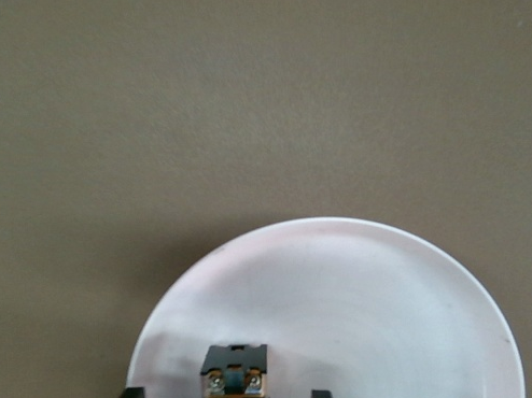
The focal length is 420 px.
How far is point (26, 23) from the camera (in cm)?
19.1
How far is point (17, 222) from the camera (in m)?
0.20
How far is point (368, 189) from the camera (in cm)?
20.0
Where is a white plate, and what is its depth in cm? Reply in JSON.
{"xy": [366, 315], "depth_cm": 20.2}
